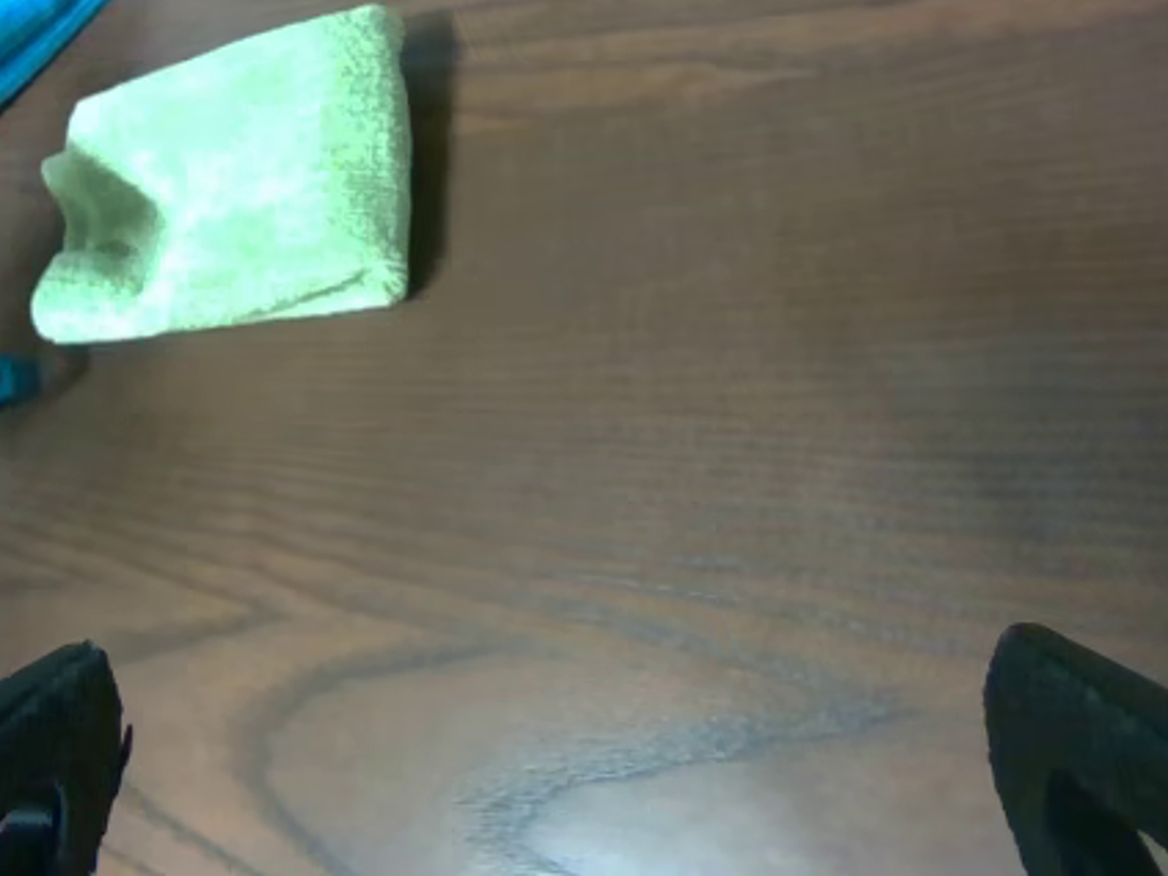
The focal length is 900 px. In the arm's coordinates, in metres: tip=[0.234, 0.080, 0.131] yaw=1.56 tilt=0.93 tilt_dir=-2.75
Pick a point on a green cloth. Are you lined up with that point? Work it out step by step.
Green cloth: at (230, 172)
Going straight down, the gripper lands at: (809, 733)
Error right in the image ≈ -0.176 m
Error up in the image ≈ 0.187 m
Image right, in the arm's axes = (cos(yaw), sin(yaw)) = (cos(1.56), sin(1.56)) = (0.011, 1.000)
Image up, in the arm's axes = (-sin(yaw), cos(yaw)) = (-1.000, 0.011)
Move = error right · image right + error up · image up = -0.176 · (0.011, 1.000) + 0.187 · (-1.000, 0.011) = (-0.189, -0.174) m
Goal = tip + move = (0.234, 0.080) + (-0.189, -0.174) = (0.045, -0.094) m
Distance to move = √((-0.189)² + (-0.174)²) = 0.257 m
Lined up (within 0.02 m)? 0.257 ≥ 0.02, so no
